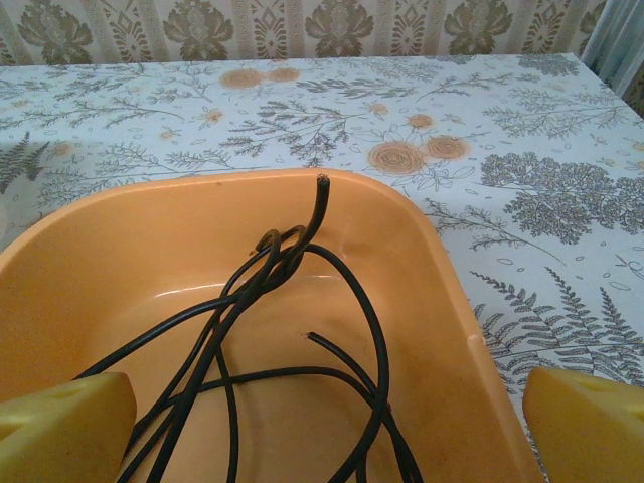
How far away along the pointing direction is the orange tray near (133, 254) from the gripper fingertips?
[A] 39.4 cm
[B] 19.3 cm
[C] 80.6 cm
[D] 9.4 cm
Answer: [D] 9.4 cm
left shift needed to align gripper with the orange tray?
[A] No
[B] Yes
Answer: [B] Yes
